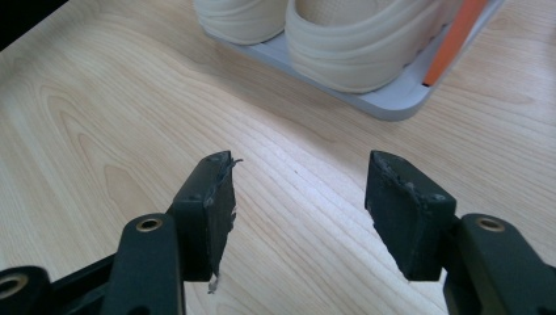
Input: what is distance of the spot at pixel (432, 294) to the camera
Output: about 0.147 m
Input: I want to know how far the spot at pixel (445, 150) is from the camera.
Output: about 0.181 m
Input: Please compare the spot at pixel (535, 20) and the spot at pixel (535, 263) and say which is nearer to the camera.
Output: the spot at pixel (535, 263)
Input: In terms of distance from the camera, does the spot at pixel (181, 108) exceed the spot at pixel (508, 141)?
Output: yes
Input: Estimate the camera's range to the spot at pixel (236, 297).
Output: about 0.170 m
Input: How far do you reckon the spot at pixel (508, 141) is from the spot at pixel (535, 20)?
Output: about 0.110 m
